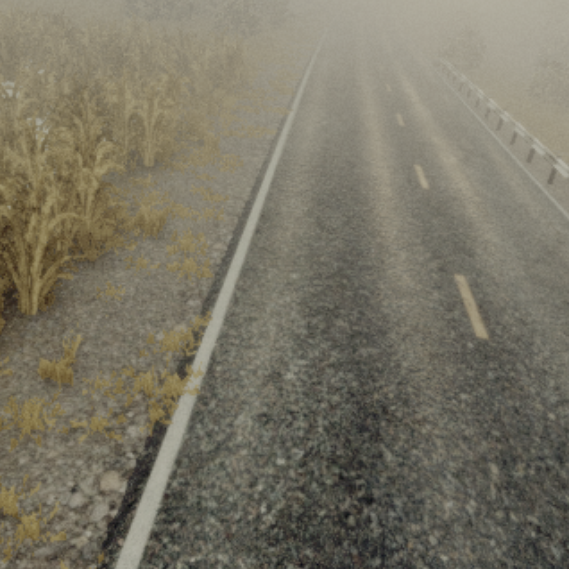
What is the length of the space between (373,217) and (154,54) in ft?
38.1

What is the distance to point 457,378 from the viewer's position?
288 inches

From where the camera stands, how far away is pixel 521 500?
5.90 metres

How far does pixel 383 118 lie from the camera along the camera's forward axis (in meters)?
18.6

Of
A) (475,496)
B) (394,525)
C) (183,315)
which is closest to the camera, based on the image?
(394,525)

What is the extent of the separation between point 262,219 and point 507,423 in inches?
214

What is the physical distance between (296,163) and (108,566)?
996 cm

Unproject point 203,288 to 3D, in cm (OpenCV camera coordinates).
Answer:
(-116, 0, 845)

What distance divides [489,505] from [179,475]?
2.88m

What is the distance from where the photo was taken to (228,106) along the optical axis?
16744mm

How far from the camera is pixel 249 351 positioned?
7.20 meters

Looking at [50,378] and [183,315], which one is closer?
[50,378]

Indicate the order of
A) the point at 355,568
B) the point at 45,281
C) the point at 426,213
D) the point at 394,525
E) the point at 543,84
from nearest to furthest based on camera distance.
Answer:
the point at 355,568 → the point at 394,525 → the point at 45,281 → the point at 426,213 → the point at 543,84

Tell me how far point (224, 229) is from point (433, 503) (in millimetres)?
5885

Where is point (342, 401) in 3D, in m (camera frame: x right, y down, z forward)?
(0.65, 1.22, 6.66)

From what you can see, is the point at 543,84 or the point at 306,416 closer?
the point at 306,416

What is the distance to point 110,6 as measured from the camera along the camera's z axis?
31097 millimetres

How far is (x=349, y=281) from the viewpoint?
892 centimetres

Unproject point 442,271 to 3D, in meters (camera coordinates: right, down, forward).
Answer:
(2.68, -0.29, 9.70)

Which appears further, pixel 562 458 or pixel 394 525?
pixel 562 458

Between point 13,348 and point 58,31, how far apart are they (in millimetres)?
14283

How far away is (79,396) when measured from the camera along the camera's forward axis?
6409mm

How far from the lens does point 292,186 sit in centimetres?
1203
